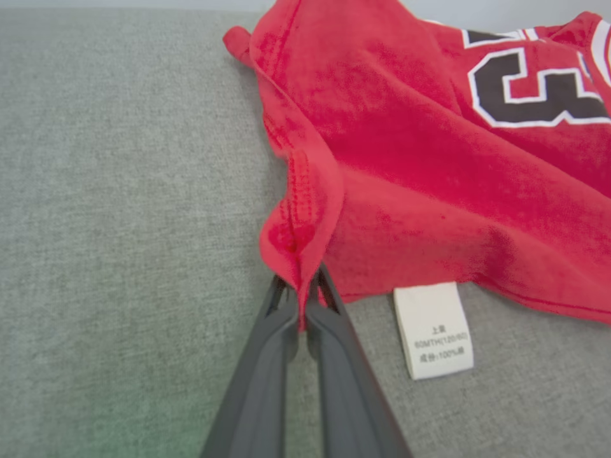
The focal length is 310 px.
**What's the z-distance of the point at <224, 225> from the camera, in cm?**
11.6 centimeters

